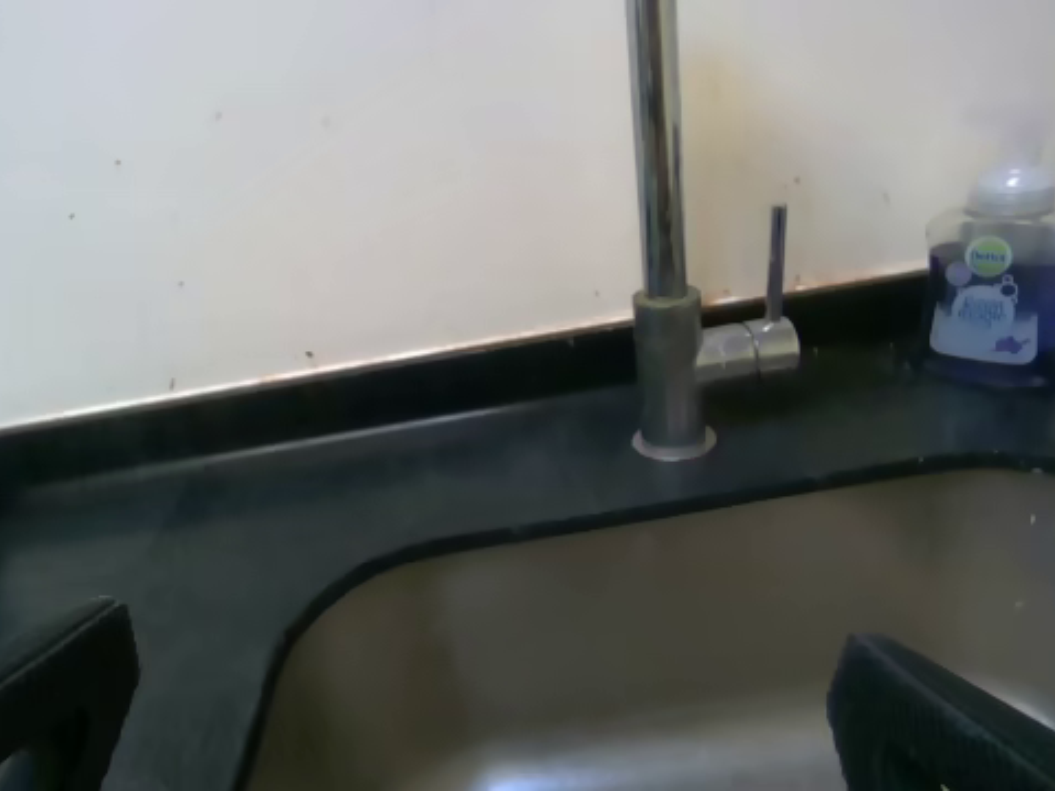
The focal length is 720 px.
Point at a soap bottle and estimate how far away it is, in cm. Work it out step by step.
Position in the image: (1009, 242)
Edges: (1002, 386), (1015, 153)
Size in the image = √((1015 - 1002)² + (386 - 153)²) = 233 px
Real size ≈ 14.4 cm
Distance from the camera = focal length × real size / size in the image = 720 × 14.4 / 233 = 44.5 cm
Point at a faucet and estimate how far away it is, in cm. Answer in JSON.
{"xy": [689, 359], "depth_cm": 40.9}
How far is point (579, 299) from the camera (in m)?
0.491
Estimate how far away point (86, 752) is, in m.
0.087
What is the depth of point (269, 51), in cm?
42.1
